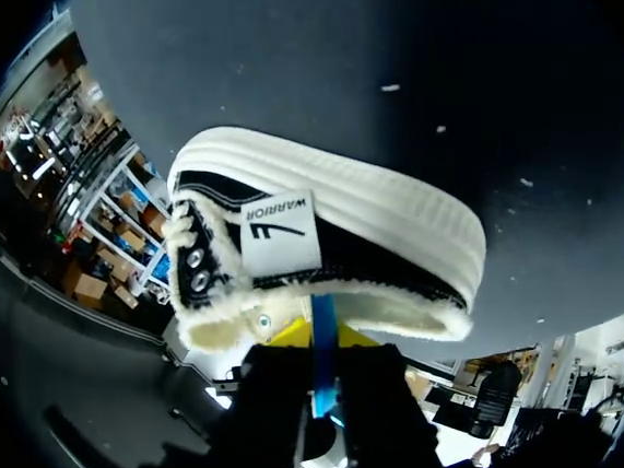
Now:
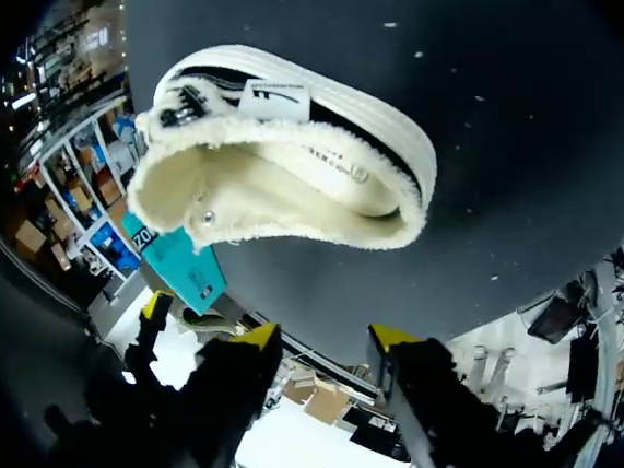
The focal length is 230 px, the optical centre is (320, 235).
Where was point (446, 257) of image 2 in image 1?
[494, 302]
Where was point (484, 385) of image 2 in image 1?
[556, 349]
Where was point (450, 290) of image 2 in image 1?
[501, 321]
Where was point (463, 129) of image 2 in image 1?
[506, 206]
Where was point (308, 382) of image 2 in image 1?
hidden
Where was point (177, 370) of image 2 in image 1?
hidden
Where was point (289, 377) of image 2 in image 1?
hidden
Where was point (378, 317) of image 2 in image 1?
hidden
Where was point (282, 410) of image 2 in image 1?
hidden
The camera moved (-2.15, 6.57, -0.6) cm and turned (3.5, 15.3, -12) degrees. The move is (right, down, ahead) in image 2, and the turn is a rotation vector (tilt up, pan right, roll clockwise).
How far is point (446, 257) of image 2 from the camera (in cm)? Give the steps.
Match in image 1: (494, 302)
Lens distortion: too large to triangulate
Depth by eye ≈ 16.5 cm
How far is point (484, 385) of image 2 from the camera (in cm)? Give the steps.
Match in image 1: (556, 349)
Lens distortion: too large to triangulate
Depth by eye ≈ 138.7 cm
